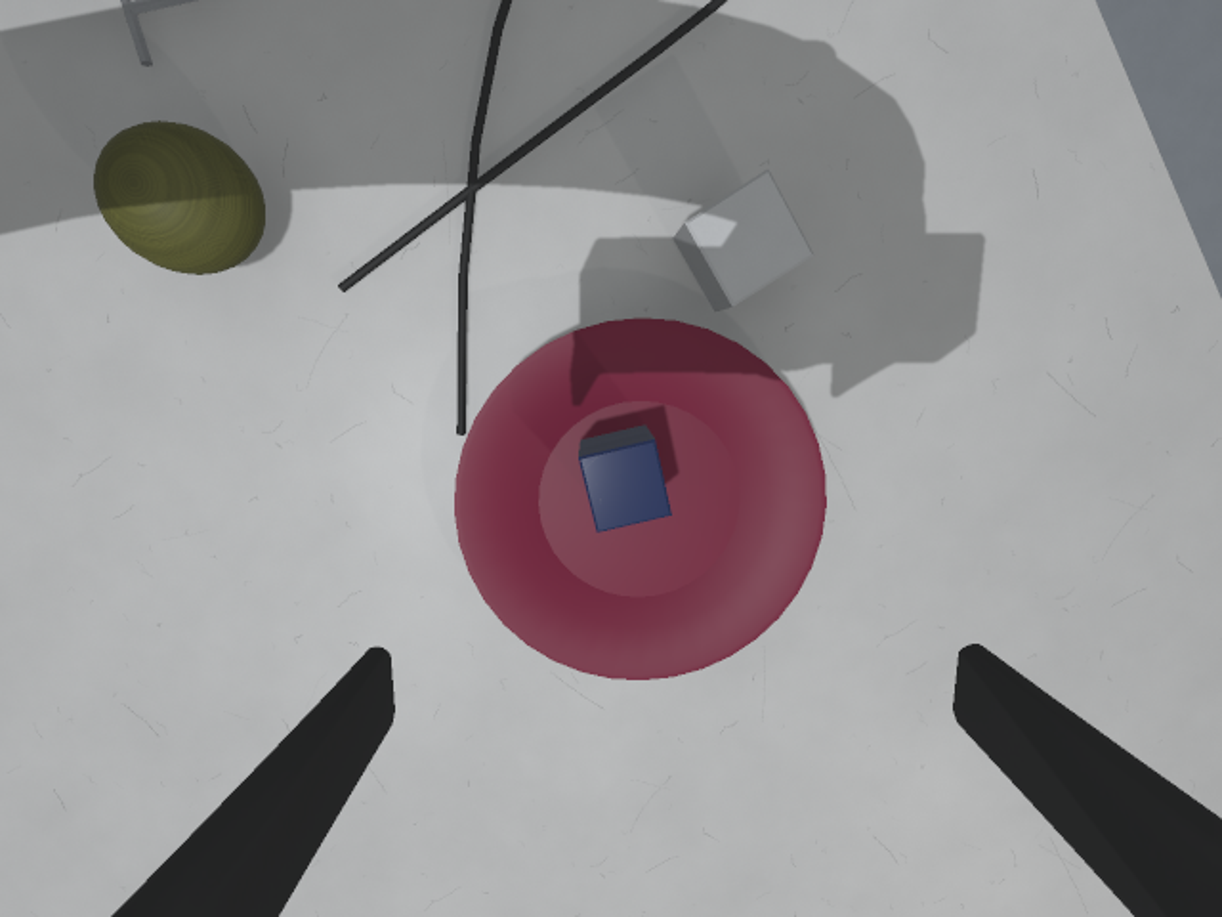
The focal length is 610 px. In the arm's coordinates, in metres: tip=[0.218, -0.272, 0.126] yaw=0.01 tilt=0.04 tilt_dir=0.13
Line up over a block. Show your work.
Block: pixel (623, 478)
Going straight down, the gripper lands at: (626, 490)
Gap right in the image ≈ -0.001 m
Gap up in the image ≈ 0.005 m
Image right, in the arm's axes = (cos(yaw), sin(yaw)) = (cos(0.01), sin(0.01)) = (1.000, 0.010)
Image up, in the arm's axes = (-sin(yaw), cos(yaw)) = (-0.010, 1.000)
Move = gap right · image right + gap up · image up = -0.001 · (1.000, 0.010) + 0.005 · (-0.010, 1.000) = (-0.001, 0.005) m
New position = tip + move = (0.218, -0.272) + (-0.001, 0.005) = (0.217, -0.267) m
Distance to move = √((-0.001)² + 0.005²) = 0.005 m
Already lined up (within 0.02 m)? 0.005 < 0.02, so yes
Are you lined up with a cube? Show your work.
Cube: pixel (743, 243)
Going straight down, the gripper lands at: (626, 490)
Gap right in the image ≈ 0.049 m
Gap up in the image ≈ 0.099 m
Image right, in the arm's axes = (cos(yaw), sin(yaw)) = (cos(0.01), sin(0.01)) = (1.000, 0.010)
Image up, in the arm's axes = (-sin(yaw), cos(yaw)) = (-0.010, 1.000)
Move = gap right · image right + gap up · image up = 0.049 · (1.000, 0.010) + 0.099 · (-0.010, 1.000) = (0.048, 0.099) m
New position = tip + move = (0.218, -0.272) + (0.048, 0.099) = (0.266, -0.173) m
Distance to move = √(0.048² + 0.099²) = 0.110 m
Lined up (within 0.02 m)? 0.110 ≥ 0.02, so no
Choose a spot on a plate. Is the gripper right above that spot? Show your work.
Plate: pixel (652, 570)
Going straight down, the gripper lands at: (626, 490)
Gap right in the image ≈ 0.015 m
Gap up in the image ≈ -0.052 m
Image right, in the arm's axes = (cos(yaw), sin(yaw)) = (cos(0.01), sin(0.01)) = (1.000, 0.010)
Image up, in the arm's axes = (-sin(yaw), cos(yaw)) = (-0.010, 1.000)
Move = gap right · image right + gap up · image up = 0.015 · (1.000, 0.010) + (-0.052) · (-0.010, 1.000) = (0.016, -0.052) m
New position = tip + move = (0.218, -0.272) + (0.016, -0.052) = (0.234, -0.324) m
Distance to move = √(0.016² + (-0.052)²) = 0.054 m
Lined up (within 0.02 m)? 0.054 ≥ 0.02, so no
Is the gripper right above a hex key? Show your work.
Hex key: pixel (136, 27)
Going straight down, the gripper lands at: (626, 490)
Gap right in the image ≈ -0.202 m
Gap up in the image ≈ 0.192 m
Image right, in the arm's axes = (cos(yaw), sin(yaw)) = (cos(0.01), sin(0.01)) = (1.000, 0.010)
Image up, in the arm's axes = (-sin(yaw), cos(yaw)) = (-0.010, 1.000)
Move = gap right · image right + gap up · image up = -0.202 · (1.000, 0.010) + 0.192 · (-0.010, 1.000) = (-0.204, 0.190) m
New position = tip + move = (0.218, -0.272) + (-0.204, 0.190) = (0.014, -0.082) m
Distance to move = √((-0.204)² + 0.190²) = 0.279 m
Lined up (within 0.02 m)? 0.279 ≥ 0.02, so no
